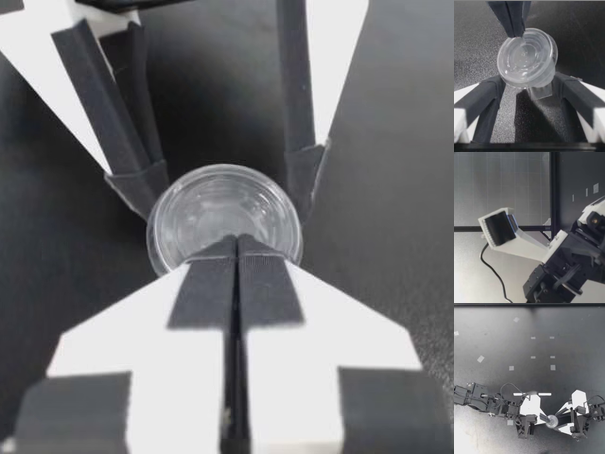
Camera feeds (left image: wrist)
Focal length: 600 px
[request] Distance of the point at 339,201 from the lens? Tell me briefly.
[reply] From the viewpoint of this photo, the point at 339,201 is 21.5 cm away.
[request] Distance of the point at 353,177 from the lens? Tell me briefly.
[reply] From the viewpoint of this photo, the point at 353,177 is 21.9 cm away.
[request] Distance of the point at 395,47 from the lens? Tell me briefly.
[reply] From the viewpoint of this photo, the point at 395,47 is 24.3 cm away.
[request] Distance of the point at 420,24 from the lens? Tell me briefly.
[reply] From the viewpoint of this photo, the point at 420,24 is 25.0 cm away.
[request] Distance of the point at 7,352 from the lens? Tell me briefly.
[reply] From the viewpoint of this photo, the point at 7,352 is 18.1 cm away.
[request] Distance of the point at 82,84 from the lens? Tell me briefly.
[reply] From the viewpoint of this photo, the point at 82,84 is 14.9 cm away.
